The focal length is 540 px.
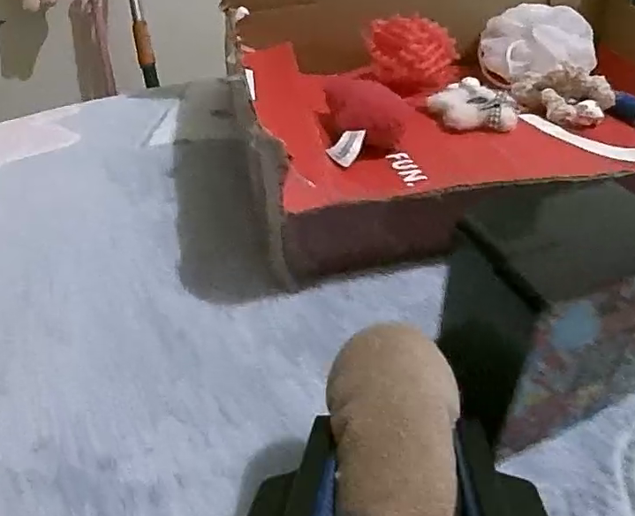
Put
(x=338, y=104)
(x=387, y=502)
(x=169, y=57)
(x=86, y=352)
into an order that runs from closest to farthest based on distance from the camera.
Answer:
(x=387, y=502), (x=86, y=352), (x=338, y=104), (x=169, y=57)

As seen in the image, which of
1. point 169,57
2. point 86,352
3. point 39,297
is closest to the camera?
point 86,352

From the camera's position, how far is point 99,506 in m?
0.141

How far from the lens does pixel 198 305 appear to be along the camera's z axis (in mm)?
211

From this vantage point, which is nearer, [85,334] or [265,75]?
[85,334]

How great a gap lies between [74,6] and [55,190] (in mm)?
1024

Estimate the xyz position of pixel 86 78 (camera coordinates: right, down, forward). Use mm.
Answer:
(-561, -431, 1170)

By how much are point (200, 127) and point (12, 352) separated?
201mm

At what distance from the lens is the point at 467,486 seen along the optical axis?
0.089 meters

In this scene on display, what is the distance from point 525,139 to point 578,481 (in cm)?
23.0

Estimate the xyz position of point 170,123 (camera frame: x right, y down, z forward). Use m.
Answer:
(-0.103, -0.093, 0.357)

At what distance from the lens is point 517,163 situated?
0.289 metres

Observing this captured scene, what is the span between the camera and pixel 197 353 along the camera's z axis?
0.190m

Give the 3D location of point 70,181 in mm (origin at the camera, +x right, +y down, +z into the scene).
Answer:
(-149, -47, 300)

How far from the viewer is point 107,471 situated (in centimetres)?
15.2

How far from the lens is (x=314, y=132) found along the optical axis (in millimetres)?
280

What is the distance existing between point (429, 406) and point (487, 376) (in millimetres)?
43

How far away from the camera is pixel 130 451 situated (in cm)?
15.7

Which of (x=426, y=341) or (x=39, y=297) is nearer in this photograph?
(x=426, y=341)

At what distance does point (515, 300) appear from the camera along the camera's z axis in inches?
4.77

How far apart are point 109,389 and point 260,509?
0.363 feet

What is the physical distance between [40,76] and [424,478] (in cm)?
133.9

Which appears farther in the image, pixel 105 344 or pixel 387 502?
pixel 105 344
